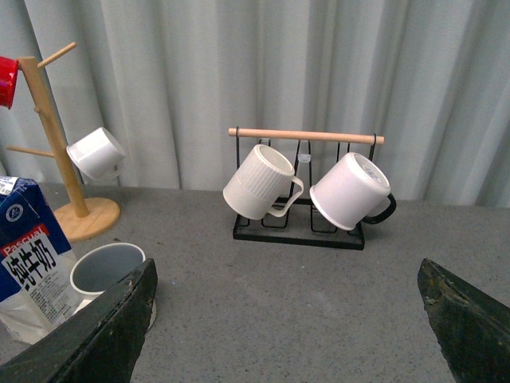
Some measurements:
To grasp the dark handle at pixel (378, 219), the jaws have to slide right.
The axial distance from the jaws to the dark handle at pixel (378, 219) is 346 mm.
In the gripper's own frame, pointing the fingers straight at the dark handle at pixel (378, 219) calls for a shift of 188 mm to the right and 218 mm down.
